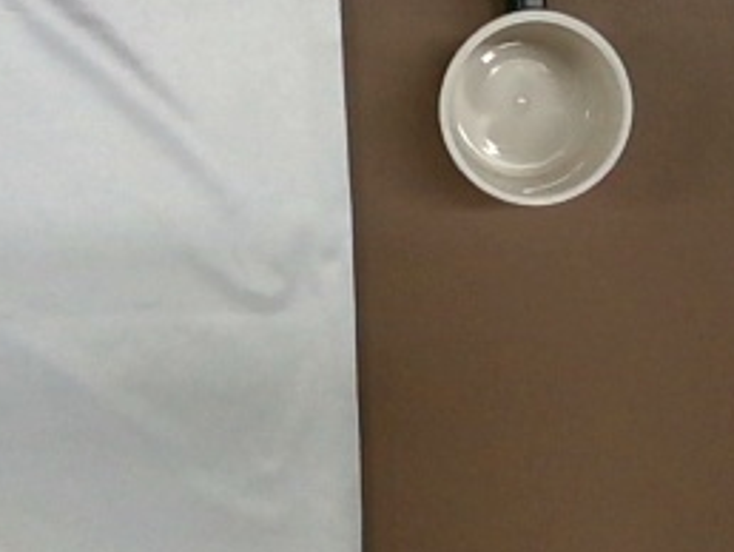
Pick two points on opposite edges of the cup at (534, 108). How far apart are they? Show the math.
Physical size ≈ 10.0 cm
Endpoints: (487, 189), (585, 23)
Apparent size = sqrt((585 - 487)^2 + (189 - 23)^2) = 193 px
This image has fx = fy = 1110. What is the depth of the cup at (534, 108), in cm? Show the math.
Depth = focal length * physical size / apparent size = 1110 * 10.0 / 193 = 57.5 cm
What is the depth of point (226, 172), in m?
0.576
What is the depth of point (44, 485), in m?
0.611
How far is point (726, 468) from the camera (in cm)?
59.2
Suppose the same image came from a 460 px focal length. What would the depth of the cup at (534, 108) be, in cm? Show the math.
Depth = focal length * physical size / apparent size = 460 * 10.0 / 193 = 23.8 cm
